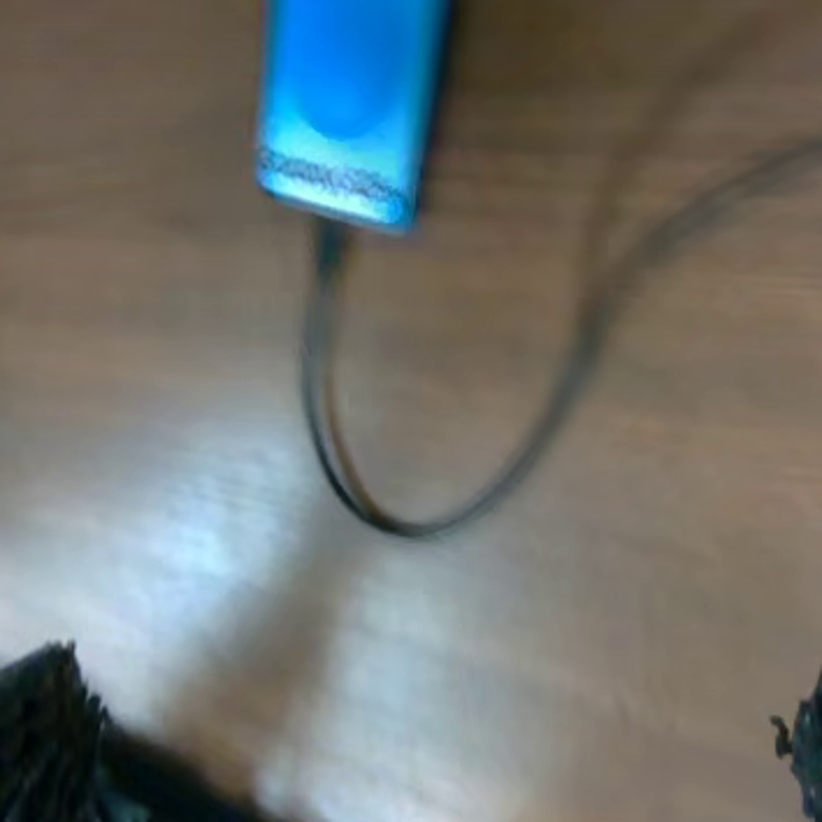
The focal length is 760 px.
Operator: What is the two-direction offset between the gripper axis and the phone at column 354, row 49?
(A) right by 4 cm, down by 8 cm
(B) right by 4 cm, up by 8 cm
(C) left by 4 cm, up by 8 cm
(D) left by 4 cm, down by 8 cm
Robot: (C) left by 4 cm, up by 8 cm
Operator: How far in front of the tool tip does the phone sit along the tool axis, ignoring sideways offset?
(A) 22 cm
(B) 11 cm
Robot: (A) 22 cm
